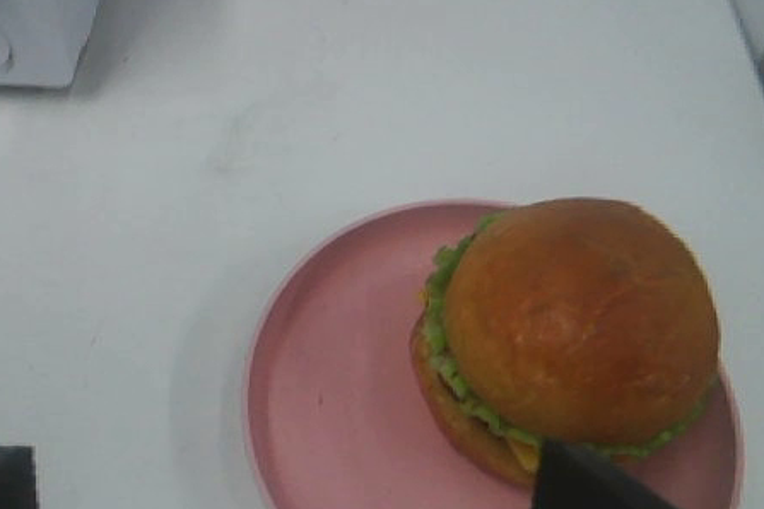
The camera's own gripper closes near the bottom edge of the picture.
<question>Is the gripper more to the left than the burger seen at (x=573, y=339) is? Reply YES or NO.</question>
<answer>YES</answer>
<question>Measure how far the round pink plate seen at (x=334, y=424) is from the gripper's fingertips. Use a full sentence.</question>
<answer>The distance separating the round pink plate seen at (x=334, y=424) from the fingertips is 26.9 centimetres.</answer>
